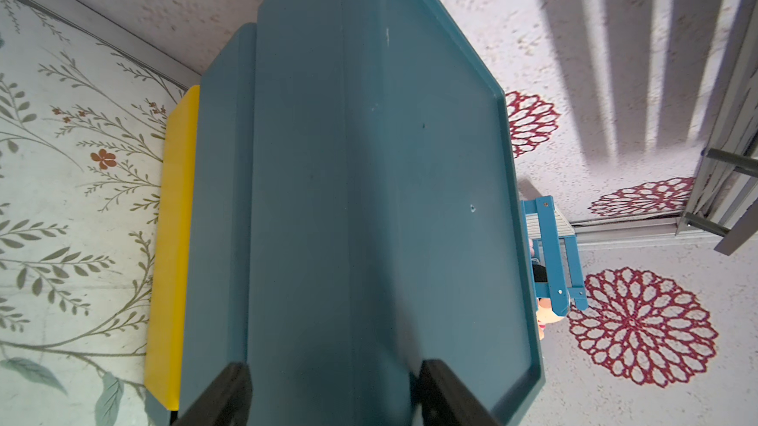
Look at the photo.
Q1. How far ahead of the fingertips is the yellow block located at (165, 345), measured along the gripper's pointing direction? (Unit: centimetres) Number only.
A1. 6.0

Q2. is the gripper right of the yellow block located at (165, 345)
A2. yes

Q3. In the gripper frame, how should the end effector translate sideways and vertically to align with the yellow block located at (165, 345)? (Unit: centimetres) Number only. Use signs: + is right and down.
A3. [-10.6, 5.8]

